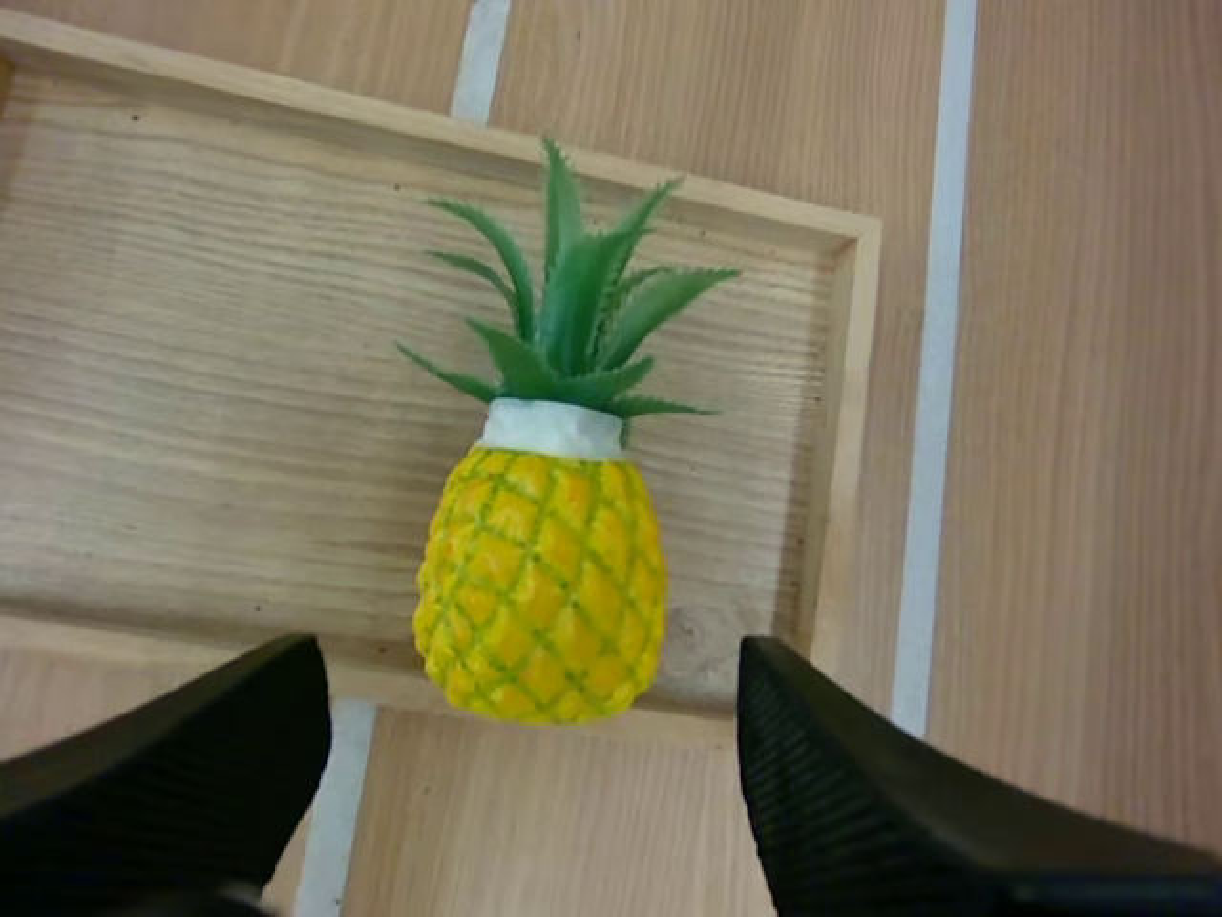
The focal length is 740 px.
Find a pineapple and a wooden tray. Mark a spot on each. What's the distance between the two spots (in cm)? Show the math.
Pineapple: pixel (541, 616), depth: about 15.2 cm
Wooden tray: pixel (226, 457), depth: about 20.1 cm
Difference in the image plane: about 9.7 cm
Depth difference = 20.1 - 15.2 = 4.9 cm
Total distance = sqrt(difference in the image plane^2 + depth difference^2) = sqrt(9.7^2 + 4.9^2) = 10.9 cm
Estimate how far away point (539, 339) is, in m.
0.168
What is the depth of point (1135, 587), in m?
0.246
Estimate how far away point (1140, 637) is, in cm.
24.4
